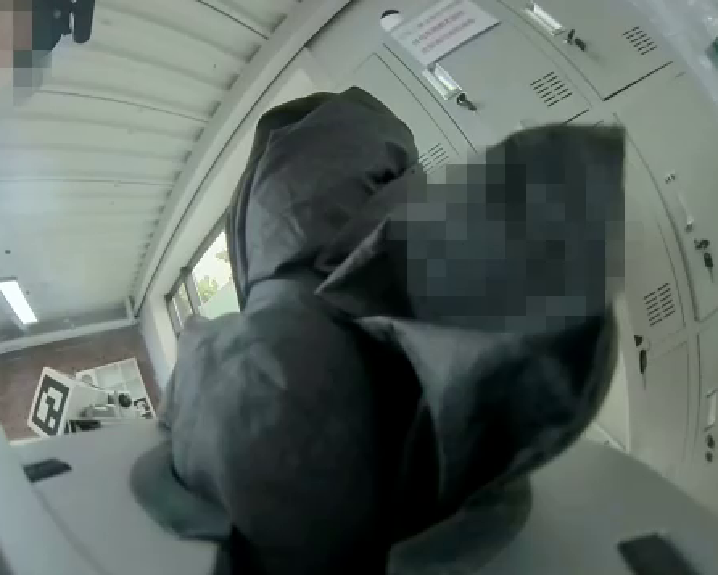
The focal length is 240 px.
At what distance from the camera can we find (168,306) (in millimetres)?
2966

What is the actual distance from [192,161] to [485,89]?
1.996 m

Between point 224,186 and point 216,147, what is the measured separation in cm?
36.8

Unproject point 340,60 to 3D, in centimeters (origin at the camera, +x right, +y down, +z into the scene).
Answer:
(-6.0, -117.8, 97.8)

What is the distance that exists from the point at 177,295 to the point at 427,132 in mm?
3749

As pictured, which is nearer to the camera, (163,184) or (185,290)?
(163,184)

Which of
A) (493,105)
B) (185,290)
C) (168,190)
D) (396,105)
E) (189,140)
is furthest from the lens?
(185,290)

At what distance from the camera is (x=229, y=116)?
1.224 m

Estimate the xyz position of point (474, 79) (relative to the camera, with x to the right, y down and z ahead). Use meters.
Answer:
(0.249, -0.419, 0.389)

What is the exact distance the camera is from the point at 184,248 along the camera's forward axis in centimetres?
220.2

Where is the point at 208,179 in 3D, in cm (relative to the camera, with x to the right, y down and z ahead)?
(-117.1, -85.9, 159.4)

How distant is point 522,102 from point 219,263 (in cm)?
257.4

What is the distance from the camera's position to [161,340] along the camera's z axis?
2742 millimetres

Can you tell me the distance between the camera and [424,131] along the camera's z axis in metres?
0.469

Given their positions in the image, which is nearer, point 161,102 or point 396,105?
point 396,105

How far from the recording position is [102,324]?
2538 mm

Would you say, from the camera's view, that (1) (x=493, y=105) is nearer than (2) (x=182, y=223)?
Yes

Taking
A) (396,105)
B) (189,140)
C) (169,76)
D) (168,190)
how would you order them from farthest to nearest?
1. (168,190)
2. (189,140)
3. (169,76)
4. (396,105)

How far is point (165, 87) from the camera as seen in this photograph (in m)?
0.931

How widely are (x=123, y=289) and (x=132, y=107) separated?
117.95 inches

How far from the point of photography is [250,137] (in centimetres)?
137.5

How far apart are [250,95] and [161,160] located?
0.924 meters

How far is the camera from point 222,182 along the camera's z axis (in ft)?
5.424
